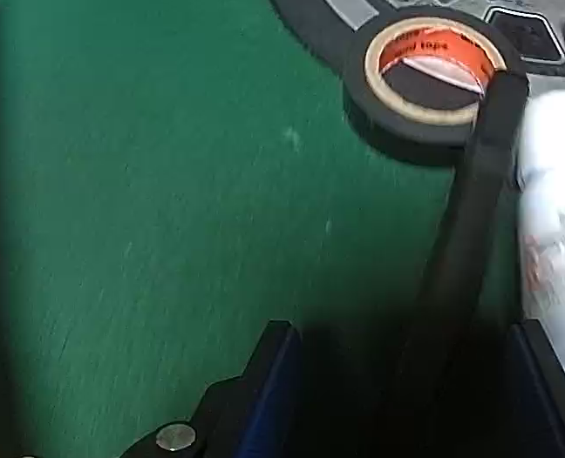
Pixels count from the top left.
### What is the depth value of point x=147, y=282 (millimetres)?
152 millimetres

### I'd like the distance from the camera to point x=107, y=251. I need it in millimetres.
158 millimetres

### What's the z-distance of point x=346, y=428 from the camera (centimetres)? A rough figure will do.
13 centimetres

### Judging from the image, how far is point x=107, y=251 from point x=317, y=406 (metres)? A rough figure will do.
0.08 metres

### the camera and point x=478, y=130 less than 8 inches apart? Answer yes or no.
Yes

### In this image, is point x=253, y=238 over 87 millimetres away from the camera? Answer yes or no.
Yes

